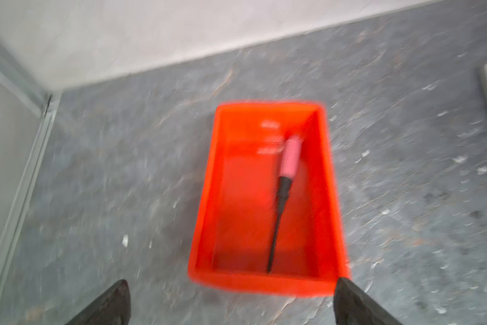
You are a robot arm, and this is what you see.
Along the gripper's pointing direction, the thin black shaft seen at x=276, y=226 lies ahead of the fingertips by 133 millimeters.
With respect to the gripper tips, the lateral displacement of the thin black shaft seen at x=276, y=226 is 56 millimeters right.
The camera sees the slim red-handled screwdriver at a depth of 263 millimeters.
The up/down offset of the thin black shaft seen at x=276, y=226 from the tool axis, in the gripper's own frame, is 69 millimeters down.
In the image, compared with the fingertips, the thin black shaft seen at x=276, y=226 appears higher.
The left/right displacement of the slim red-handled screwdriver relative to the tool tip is 78 millimeters right.
